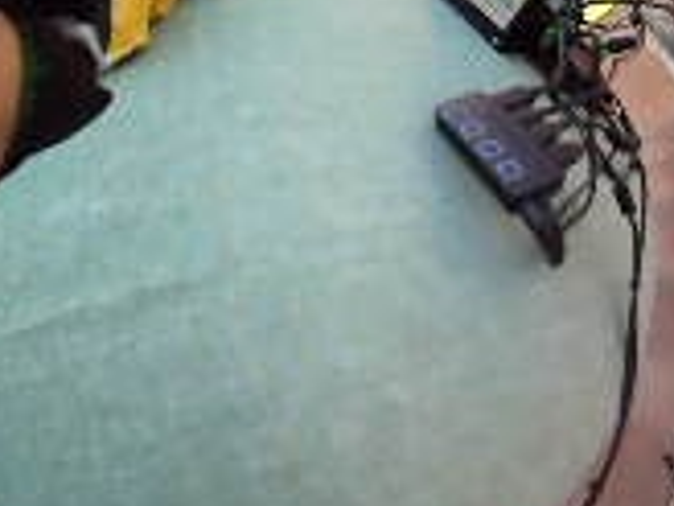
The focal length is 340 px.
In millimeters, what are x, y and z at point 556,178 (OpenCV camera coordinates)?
(133, -46, 173)

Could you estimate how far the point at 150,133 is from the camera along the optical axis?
180 mm

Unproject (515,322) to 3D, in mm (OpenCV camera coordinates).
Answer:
(104, 40, 175)

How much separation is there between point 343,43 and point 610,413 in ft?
1.105

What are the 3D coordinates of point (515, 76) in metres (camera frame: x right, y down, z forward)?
(0.169, -0.171, 0.264)

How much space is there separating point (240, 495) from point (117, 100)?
0.247 metres

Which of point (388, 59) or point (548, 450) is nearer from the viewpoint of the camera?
point (548, 450)

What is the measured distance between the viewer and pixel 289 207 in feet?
0.581

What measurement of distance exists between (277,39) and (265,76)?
0.044m

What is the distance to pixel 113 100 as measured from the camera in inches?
7.19

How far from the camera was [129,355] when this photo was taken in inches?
5.32

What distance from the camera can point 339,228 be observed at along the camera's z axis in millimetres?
177

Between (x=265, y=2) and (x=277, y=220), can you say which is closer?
(x=277, y=220)

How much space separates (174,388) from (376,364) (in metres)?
0.096

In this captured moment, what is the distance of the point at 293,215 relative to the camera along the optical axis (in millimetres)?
176

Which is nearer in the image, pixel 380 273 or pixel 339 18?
pixel 380 273

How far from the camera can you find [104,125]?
17.6 cm

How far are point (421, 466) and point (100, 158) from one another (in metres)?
0.248

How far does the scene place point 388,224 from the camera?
18.3 centimetres

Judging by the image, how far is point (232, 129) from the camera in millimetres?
189

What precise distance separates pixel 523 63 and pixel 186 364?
1.256 feet
